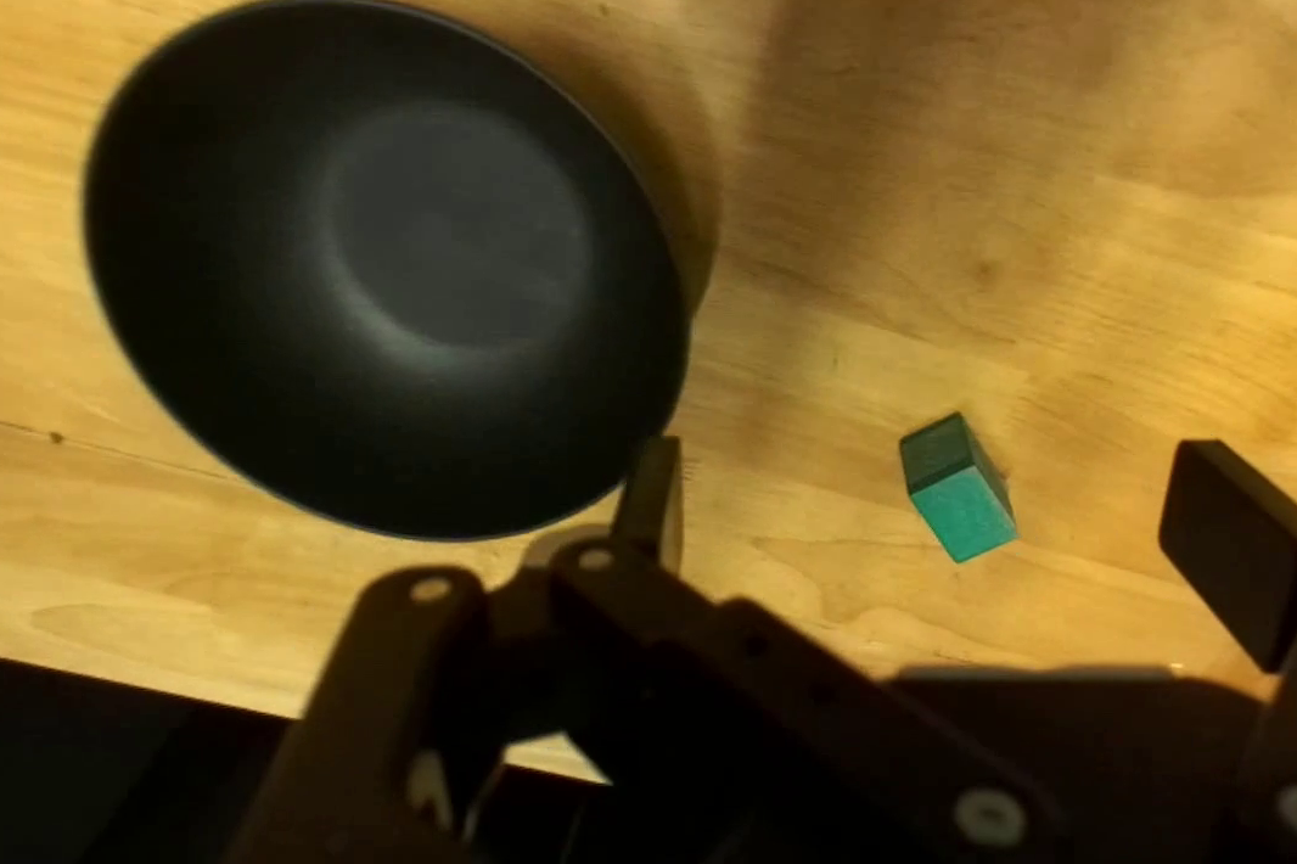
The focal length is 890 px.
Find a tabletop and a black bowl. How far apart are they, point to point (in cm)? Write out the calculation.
Tabletop: pixel (1141, 291), depth ≈ 31.4 cm
Black bowl: pixel (460, 233), depth ≈ 31.0 cm
Gap in the image plane ≈ 23.9 cm
Depth gap = 31.4 − 31.0 = 0.4 cm
Total distance = √(gap in the image plane² + depth gap²) = √(23.9² + 0.4²) = 23.9 cm
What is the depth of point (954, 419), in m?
0.34
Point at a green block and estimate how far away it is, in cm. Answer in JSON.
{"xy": [961, 493], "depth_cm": 31.5}
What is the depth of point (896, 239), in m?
0.31
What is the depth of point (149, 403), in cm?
35.3
